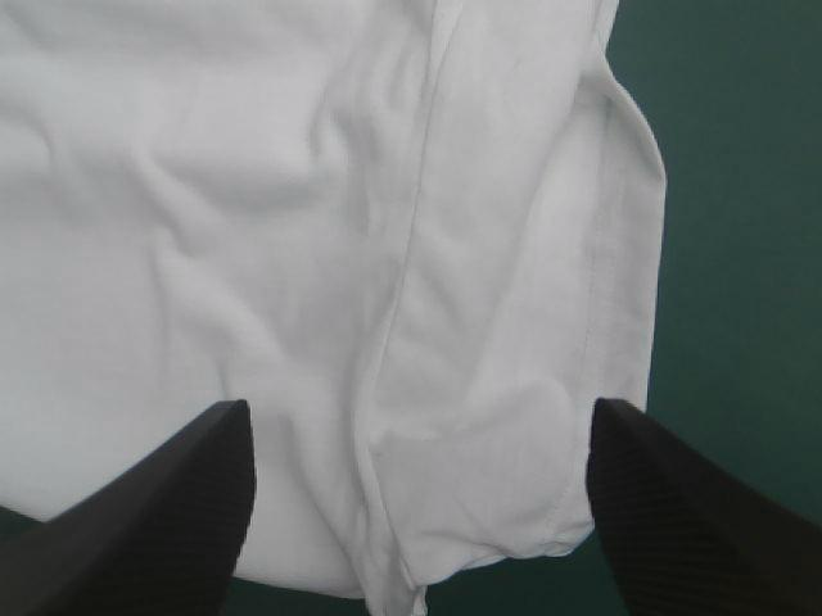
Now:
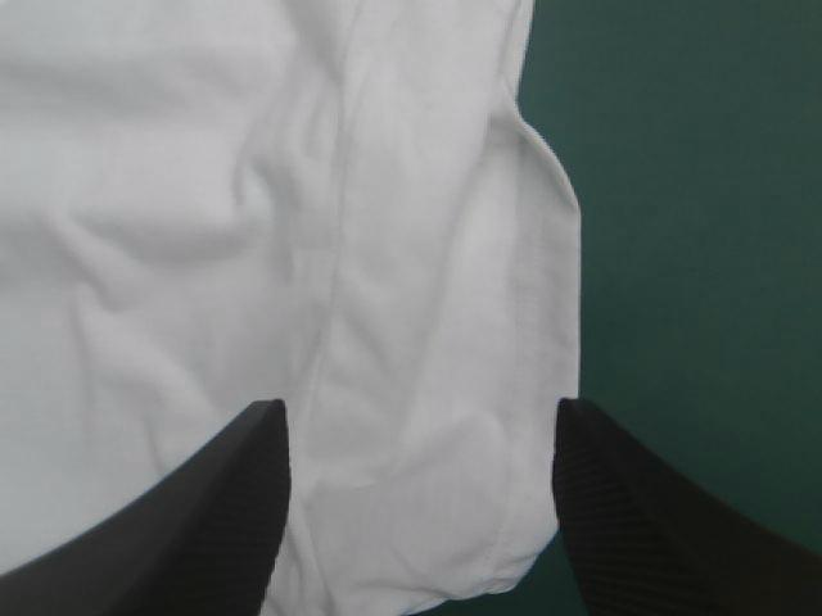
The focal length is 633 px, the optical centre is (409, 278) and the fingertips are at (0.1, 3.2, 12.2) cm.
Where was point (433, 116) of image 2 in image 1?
[523, 71]
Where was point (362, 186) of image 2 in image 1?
[446, 140]
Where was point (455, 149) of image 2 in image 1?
[542, 106]
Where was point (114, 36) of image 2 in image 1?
out of view
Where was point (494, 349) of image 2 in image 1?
[564, 316]
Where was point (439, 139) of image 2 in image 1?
[527, 95]
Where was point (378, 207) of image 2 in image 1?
[460, 162]
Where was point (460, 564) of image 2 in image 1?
[522, 523]
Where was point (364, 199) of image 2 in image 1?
[446, 153]
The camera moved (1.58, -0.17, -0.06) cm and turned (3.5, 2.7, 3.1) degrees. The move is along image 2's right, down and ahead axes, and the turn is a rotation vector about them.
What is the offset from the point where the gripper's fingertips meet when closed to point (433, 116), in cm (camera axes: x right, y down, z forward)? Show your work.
Same point in image 1: (523, 71)
Lens distortion: small
With the camera's turn undone = (523, 71) rotated by (-3.5, -2.7, -3.1) degrees = (481, 109)
Disparity in x = 481 − 433 = 48 px
Pixels from centre = 481 − 409 = 72 px
Depth = (focal length × move right − pixels from centre × move ahead) ÷ disparity = (633 × 1.58 − 72 × (-0.06)) ÷ 48 = (1000.14 − (-4.32)) ÷ 48 = 1004.46 ÷ 48 = 20.9 cm
Right of the camera = (x − centre x) × depth ÷ focal length = (433 − 409) × 20.9 ÷ 633 = 0.8 cm
Down from the camera = (y − centre y) × depth ÷ focal length = (116 − 278) × 20.9 ÷ 633 = -5.3 cm
Offset = (right, down, depth) − fingertips = (0.8, -5.3, 20.9) − (0.1, 3.2, 12.2) = (0.7, -8.5, 8.7) cm
Would closing now pinch that exact spot? no
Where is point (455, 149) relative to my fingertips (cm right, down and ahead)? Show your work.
Same point in image 1: (542, 106)
Lens distortion: small
With the camera's turn undone = (542, 106) rotated by (-3.5, -2.7, -3.1) degrees = (501, 142)
Disparity in x = 501 − 455 = 46 px
Pixels from centre = 501 − 409 = 92 px
Depth = (focal length × move right − pixels from centre × move ahead) ÷ disparity = (633 × 1.58 − 92 × (-0.06)) ÷ 46 = (1000.14 − (-5.52)) ÷ 46 = 1005.66 ÷ 46 = 21.9 cm
Right of the camera = (x − centre x) × depth ÷ focal length = (455 − 409) × 21.9 ÷ 633 = 1.6 cm
Down from the camera = (y − centre y) × depth ÷ focal length = (149 − 278) × 21.9 ÷ 633 = -4.5 cm
Offset = (right, down, depth) − fingertips = (1.6, -4.5, 21.9) − (0.1, 3.2, 12.2) = (1.5, -7.7, 9.7) cm
Would closing now pinch that exact spot? no
